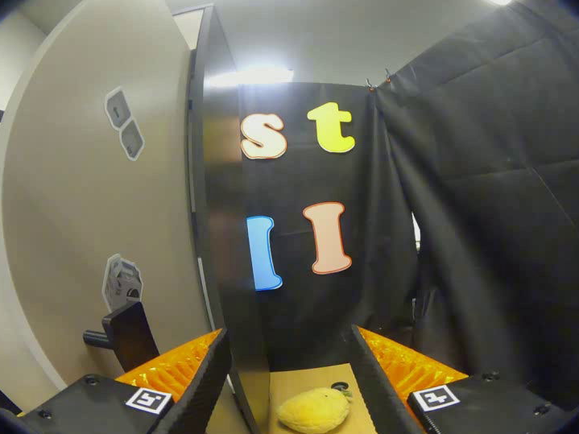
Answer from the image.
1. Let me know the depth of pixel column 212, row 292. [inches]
~11.4 inches
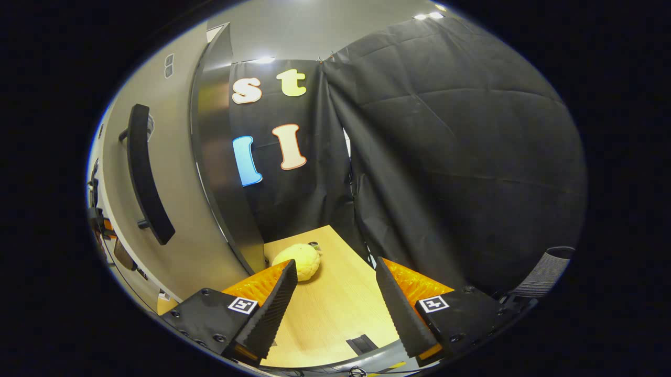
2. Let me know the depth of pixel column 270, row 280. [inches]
~3.9 inches
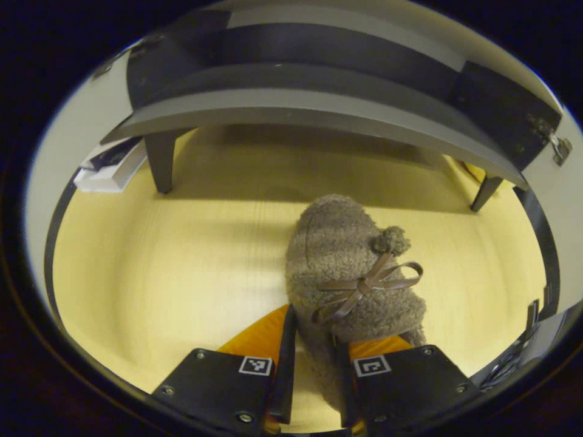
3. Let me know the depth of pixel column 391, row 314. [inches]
~3.1 inches
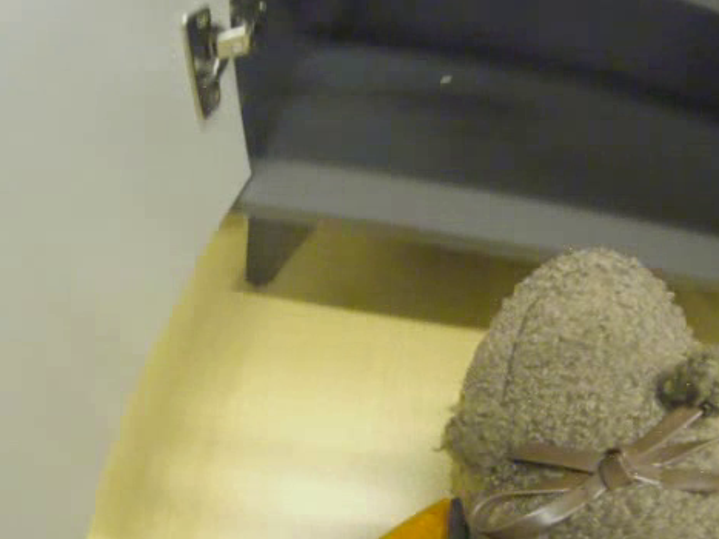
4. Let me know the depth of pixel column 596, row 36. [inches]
~13.2 inches
